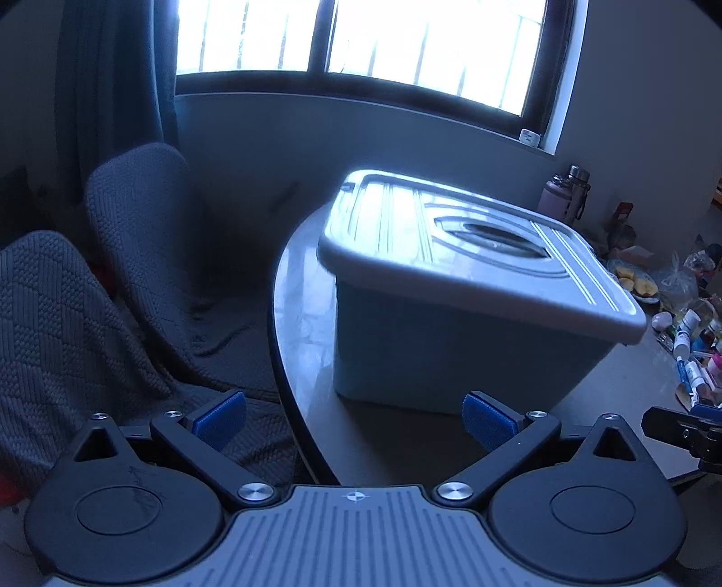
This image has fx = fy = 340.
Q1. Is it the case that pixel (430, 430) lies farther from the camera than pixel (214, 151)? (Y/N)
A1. N

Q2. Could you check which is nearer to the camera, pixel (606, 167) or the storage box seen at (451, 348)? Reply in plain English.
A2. Of the two, pixel (606, 167) and the storage box seen at (451, 348), the one nearest the camera is the storage box seen at (451, 348).

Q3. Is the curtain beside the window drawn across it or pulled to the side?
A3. The curtain is pulled to the side.

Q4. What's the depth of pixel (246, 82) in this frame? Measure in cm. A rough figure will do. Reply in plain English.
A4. Along the camera's viewing axis, pixel (246, 82) is 82cm out.

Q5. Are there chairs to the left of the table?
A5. Yes, there are.

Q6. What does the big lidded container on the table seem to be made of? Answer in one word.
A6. Plastic

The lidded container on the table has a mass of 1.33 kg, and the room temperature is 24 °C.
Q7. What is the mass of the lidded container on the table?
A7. The lidded container has a mass of 1.33 kg.

